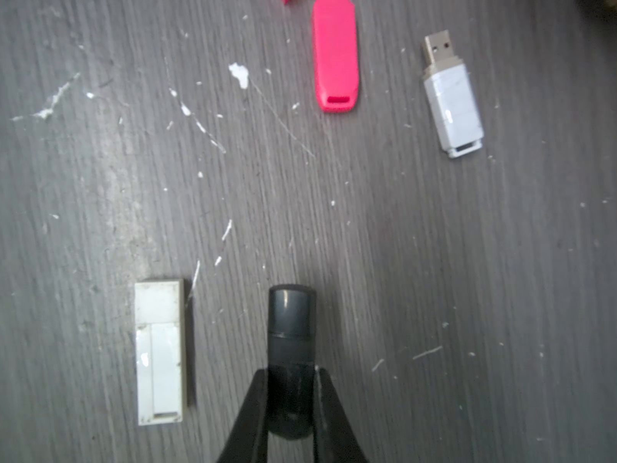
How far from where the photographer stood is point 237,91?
11.5 centimetres

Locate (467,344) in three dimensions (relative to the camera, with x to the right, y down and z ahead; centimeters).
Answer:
(8.1, 5.4, 13.7)

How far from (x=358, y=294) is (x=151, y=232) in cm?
9.7

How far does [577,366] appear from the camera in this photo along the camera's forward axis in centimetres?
14.9

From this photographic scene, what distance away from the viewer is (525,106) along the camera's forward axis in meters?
0.142

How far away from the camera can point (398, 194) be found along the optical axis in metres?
0.129

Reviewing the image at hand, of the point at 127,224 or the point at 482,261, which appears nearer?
the point at 127,224

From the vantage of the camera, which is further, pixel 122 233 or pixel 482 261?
pixel 482 261

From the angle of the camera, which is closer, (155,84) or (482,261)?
(155,84)

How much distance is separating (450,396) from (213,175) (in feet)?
0.506

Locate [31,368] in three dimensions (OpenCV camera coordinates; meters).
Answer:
(-0.116, 0.053, 0.101)

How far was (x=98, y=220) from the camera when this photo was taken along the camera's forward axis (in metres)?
0.105

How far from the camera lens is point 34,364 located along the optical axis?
0.101m

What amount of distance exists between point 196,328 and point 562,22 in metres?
0.235

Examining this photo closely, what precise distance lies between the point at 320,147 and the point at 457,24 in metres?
0.092

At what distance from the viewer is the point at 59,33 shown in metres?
0.102

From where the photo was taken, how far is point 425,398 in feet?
0.434
